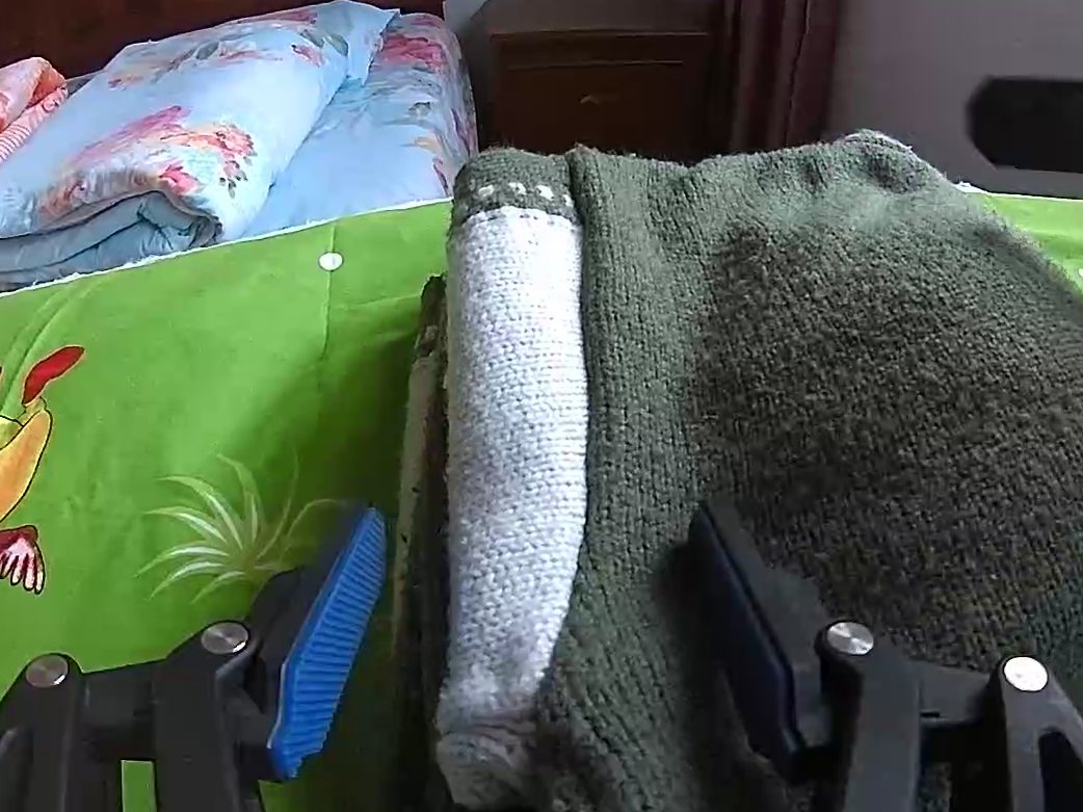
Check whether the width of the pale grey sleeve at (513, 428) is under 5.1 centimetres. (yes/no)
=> Yes.
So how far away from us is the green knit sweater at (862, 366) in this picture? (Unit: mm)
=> Close to 132 millimetres.
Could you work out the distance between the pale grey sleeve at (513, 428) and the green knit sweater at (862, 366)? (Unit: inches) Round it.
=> It comes to 3 inches.
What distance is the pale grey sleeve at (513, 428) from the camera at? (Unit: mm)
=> The depth is 126 millimetres.
